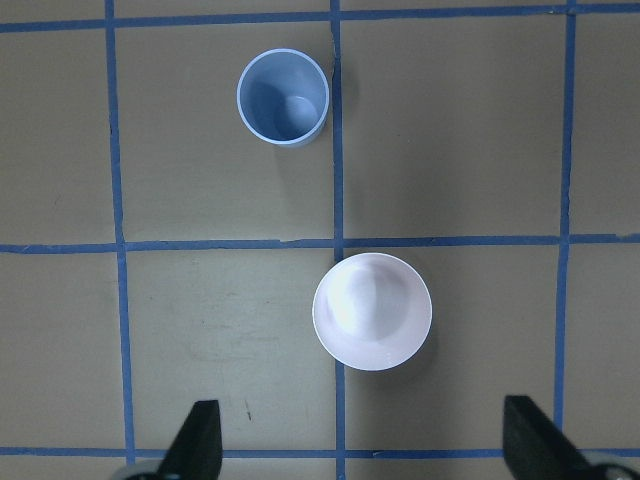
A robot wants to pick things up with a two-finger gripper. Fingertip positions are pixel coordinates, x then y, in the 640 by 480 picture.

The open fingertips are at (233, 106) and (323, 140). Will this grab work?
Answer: Yes

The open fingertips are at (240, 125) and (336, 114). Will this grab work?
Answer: Yes

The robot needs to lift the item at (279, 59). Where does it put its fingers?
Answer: [[243, 125], [329, 79]]

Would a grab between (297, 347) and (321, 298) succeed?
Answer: No

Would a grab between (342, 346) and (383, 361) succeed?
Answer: No

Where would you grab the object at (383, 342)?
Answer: [[368, 376], [389, 325]]

